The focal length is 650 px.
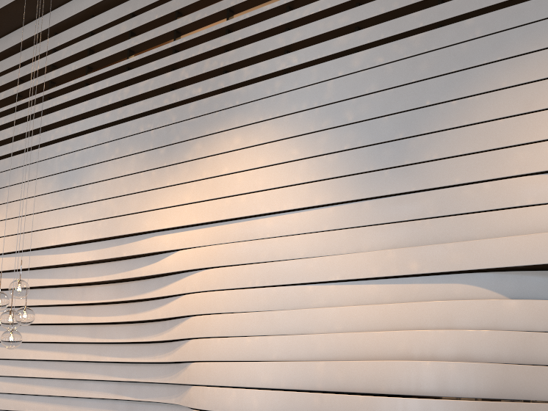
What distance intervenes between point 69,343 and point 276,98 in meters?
3.25

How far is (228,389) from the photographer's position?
14.0 ft

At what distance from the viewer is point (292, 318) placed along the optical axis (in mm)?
4287

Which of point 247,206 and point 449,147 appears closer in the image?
point 449,147

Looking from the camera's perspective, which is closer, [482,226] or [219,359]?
[482,226]

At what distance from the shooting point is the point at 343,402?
10.4 feet

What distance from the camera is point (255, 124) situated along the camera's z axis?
16.5ft

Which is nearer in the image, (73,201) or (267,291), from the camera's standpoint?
(267,291)

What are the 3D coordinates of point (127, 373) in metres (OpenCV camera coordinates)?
(-1.40, 1.60, 5.97)

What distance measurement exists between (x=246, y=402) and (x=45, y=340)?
3.16m

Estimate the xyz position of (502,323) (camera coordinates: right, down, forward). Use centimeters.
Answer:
(123, 63, 347)

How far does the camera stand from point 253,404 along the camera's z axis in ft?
12.9

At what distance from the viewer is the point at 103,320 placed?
234 inches

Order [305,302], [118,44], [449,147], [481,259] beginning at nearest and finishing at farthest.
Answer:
[481,259]
[449,147]
[305,302]
[118,44]

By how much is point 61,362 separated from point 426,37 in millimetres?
4527

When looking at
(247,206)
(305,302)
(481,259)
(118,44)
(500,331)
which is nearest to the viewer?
(500,331)

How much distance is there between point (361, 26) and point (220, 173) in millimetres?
1463

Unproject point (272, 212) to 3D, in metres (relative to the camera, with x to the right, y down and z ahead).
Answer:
(-0.01, 0.05, 4.75)

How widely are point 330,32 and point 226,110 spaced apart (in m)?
0.98

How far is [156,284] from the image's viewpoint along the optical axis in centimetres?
544

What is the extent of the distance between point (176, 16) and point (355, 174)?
2.52 m

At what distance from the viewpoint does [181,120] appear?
5498 mm

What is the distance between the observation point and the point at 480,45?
414 cm
